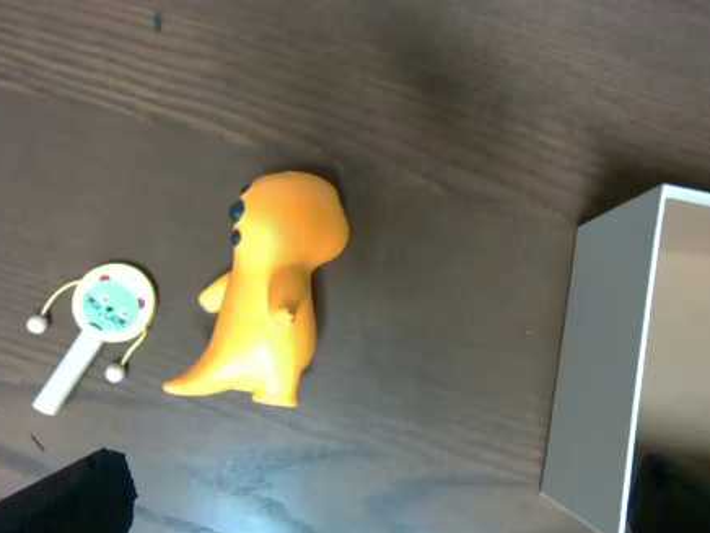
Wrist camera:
> Pulling the small white rattle toy at (114, 294) to centre it in the picture: is the leading edge its right or left side?
Right
> Would a gripper moving from the small white rattle toy at (114, 294) to the orange toy at (289, 214) need to go leftward in the frame?
No
